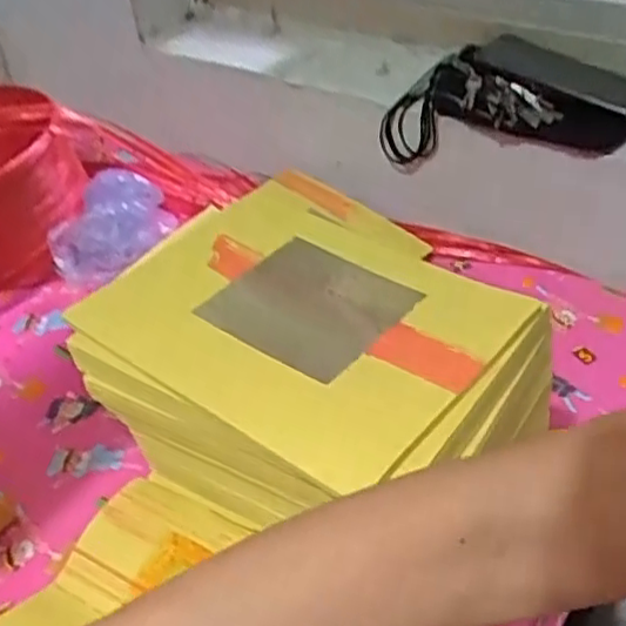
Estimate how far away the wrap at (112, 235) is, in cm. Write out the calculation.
Opposite edges: (56, 268), (157, 186)
True size ≈ 14.5 cm
Size in the image = √((157 - 56)² + (268 - 186)²) = 130 px
Focal length ≈ 760 px
Distance = focal length · true size / size in the image = 760 · 14.5 / 130 = 84.8 cm
